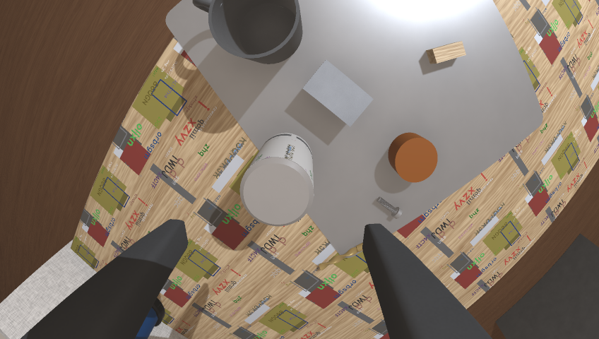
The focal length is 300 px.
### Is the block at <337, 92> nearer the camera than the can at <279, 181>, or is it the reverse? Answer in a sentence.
When the block at <337, 92> and the can at <279, 181> are compared by distance to the camera, the closer is the can.

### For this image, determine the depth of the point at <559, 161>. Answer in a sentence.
The image puts the point at <559, 161> at a depth of 0.358 m.

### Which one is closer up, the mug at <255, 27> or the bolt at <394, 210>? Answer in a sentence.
Of the mug at <255, 27> and the bolt at <394, 210>, nearest the camera position is the mug.

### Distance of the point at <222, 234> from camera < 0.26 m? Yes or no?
No

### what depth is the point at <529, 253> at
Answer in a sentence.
The camera sees the point at <529, 253> at a depth of 1.251 m.

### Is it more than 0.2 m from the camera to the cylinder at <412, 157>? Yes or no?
Yes

